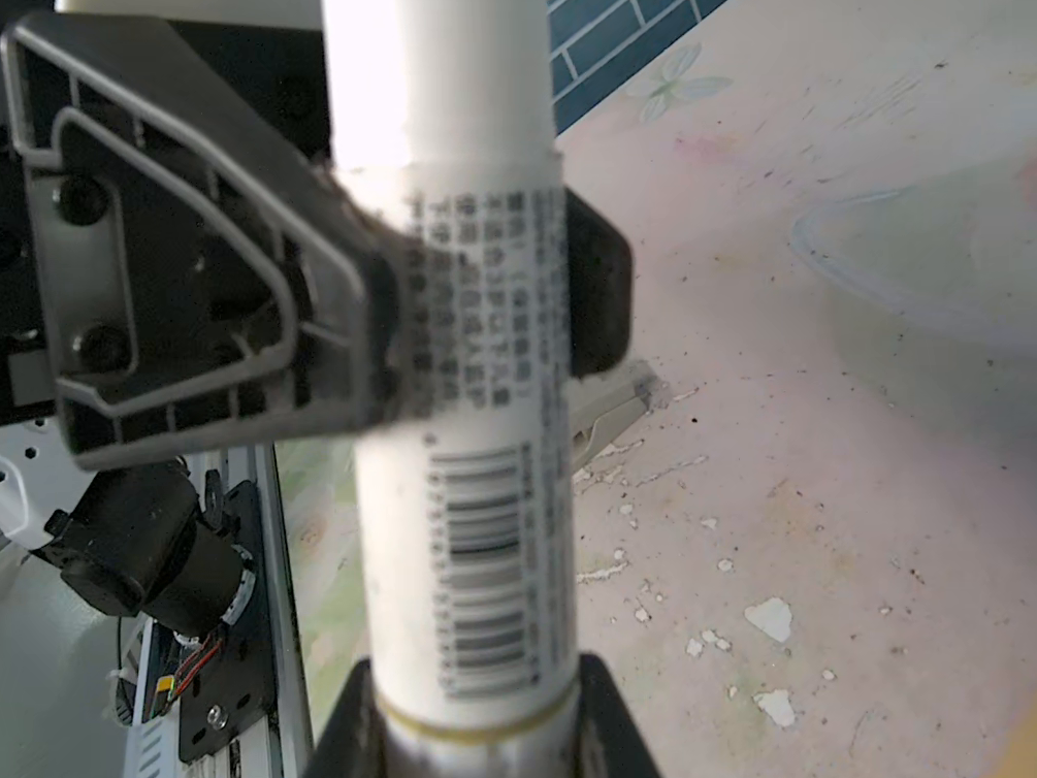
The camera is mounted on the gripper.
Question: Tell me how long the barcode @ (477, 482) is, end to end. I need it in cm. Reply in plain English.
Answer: The physical length of the barcode @ (477, 482) comes to roughly 2.4 cm.

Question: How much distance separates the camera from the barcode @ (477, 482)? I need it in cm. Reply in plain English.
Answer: In this image, the depth of the barcode @ (477, 482) is roughly 7.0 cm.

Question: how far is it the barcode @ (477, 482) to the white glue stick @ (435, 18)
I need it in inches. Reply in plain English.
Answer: The barcode @ (477, 482) and the white glue stick @ (435, 18) are 1.7 in apart.

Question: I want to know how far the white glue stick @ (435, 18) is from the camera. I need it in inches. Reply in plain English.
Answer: The white glue stick @ (435, 18) has a depth from the camera of 2.5 in.

